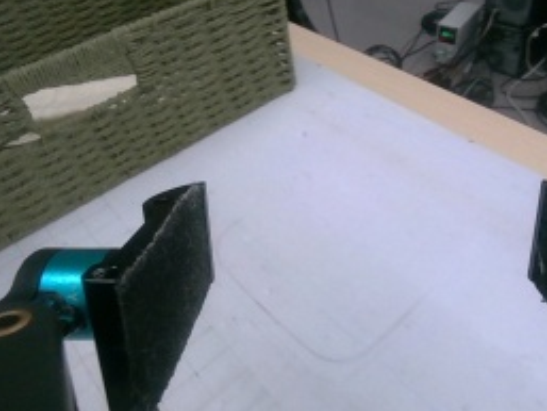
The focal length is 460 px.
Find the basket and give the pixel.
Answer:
(32, 120)

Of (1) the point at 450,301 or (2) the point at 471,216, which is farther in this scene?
(2) the point at 471,216

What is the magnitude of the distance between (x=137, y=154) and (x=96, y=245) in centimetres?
8.7

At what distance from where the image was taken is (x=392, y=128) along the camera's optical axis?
414 millimetres

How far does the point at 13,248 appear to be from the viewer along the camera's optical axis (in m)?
0.382

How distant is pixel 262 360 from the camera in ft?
0.930

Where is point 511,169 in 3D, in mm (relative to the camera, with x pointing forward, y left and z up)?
(357, -194, 29)

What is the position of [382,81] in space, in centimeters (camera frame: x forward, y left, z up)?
(50.5, -12.2, 13.8)

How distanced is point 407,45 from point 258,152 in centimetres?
159.6

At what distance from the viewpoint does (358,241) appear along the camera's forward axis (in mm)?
333

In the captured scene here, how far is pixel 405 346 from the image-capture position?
0.897 feet

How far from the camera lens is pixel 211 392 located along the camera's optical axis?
275mm

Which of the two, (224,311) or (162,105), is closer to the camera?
(224,311)

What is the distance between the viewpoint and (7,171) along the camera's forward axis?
35.7cm

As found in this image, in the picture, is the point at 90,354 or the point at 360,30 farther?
the point at 360,30

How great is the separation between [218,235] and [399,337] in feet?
0.504

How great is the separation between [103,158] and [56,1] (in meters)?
0.267

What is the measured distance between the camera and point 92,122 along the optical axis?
1.235ft
